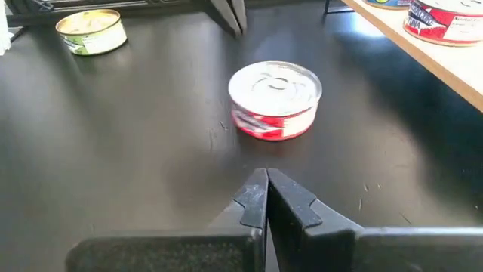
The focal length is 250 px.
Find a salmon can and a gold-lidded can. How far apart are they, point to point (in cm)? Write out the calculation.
Salmon can: pixel (274, 87), depth ≈ 22.3 cm
Gold-lidded can: pixel (104, 38), depth ≈ 33.4 cm
Offset in the image plane ≈ 23.8 cm
Depth offset = 33.4 - 22.3 = 11.1 cm
Distance = sqrt(offset in the image plane^2 + depth offset^2) = sqrt(23.8^2 + 11.1^2) = 26.3 cm
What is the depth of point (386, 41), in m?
0.35
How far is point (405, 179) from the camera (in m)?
0.19
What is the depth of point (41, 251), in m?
0.16
